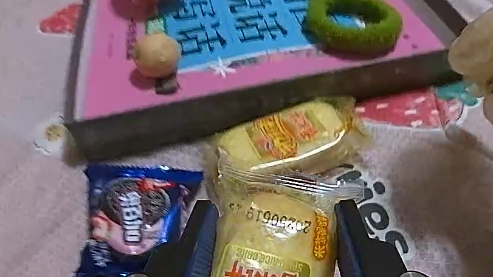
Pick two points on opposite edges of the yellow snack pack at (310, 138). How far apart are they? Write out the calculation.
True size ≈ 7.6 cm
Endpoints: (230, 163), (357, 124)
Apparent size = √((357 − 230)² + (163 − 124)²) = 133 px
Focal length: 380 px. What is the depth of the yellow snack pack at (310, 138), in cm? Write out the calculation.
Depth = focal length × true size / apparent size = 380 × 7.6 / 133 = 21.7 cm
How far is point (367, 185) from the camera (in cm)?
20.7
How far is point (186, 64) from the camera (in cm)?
27.7
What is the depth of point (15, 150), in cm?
21.5
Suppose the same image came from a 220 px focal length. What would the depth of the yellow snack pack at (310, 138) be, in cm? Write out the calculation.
Depth = focal length × true size / apparent size = 220 × 7.6 / 133 = 12.6 cm
